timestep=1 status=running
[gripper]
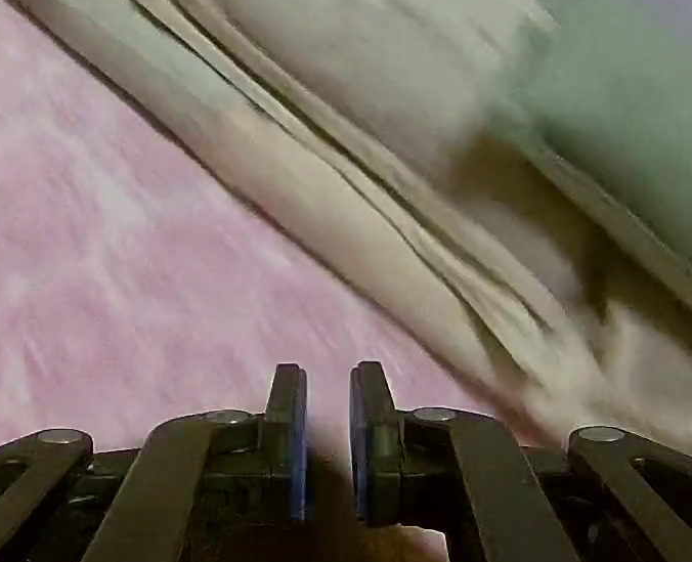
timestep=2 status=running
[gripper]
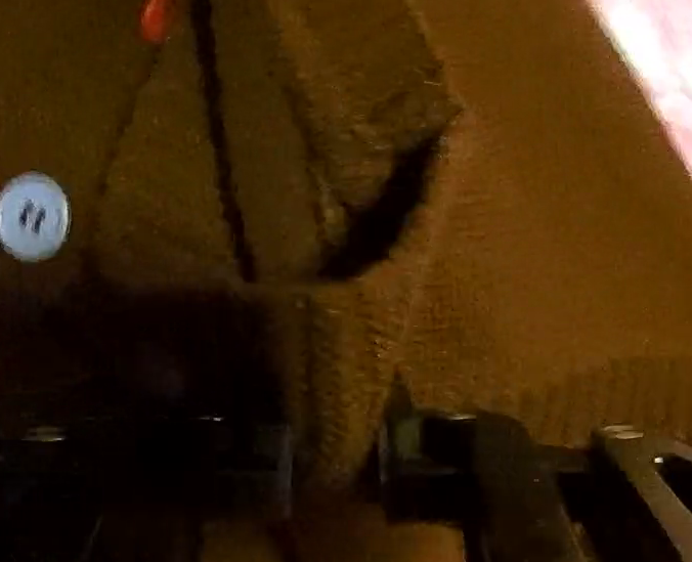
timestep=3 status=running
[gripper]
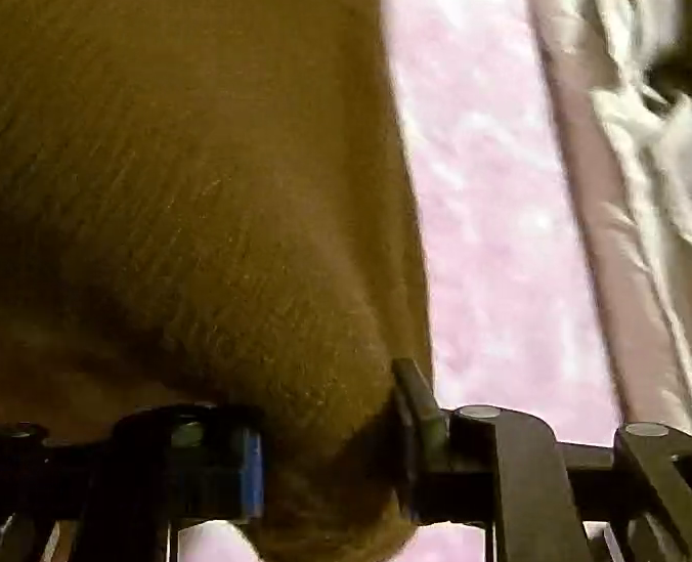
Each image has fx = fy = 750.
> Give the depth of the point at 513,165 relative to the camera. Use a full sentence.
Measured from the camera, the point at 513,165 is 0.521 metres away.
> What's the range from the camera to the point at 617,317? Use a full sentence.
Relative to the camera, the point at 617,317 sits at a depth of 0.718 metres.
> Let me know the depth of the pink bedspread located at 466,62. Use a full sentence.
The depth of the pink bedspread located at 466,62 is 0.482 metres.
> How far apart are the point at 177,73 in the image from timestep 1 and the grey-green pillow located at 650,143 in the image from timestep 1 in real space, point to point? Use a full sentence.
Measured point to point, the point at 177,73 in the image from timestep 1 and the grey-green pillow located at 650,143 in the image from timestep 1 are 0.409 metres apart.
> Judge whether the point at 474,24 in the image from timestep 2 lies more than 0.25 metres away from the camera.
No.
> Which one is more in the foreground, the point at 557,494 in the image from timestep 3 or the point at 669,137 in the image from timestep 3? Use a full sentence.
Measured from the camera, the closer of the point at 557,494 in the image from timestep 3 and the point at 669,137 in the image from timestep 3 is the point at 557,494 in the image from timestep 3.
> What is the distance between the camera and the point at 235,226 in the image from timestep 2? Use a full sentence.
The depth at the point at 235,226 in the image from timestep 2 is 0.139 metres.
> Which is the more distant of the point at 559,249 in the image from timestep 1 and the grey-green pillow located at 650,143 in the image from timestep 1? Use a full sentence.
From the camera's viewpoint, the farther of the point at 559,249 in the image from timestep 1 and the grey-green pillow located at 650,143 in the image from timestep 1 is the point at 559,249 in the image from timestep 1.
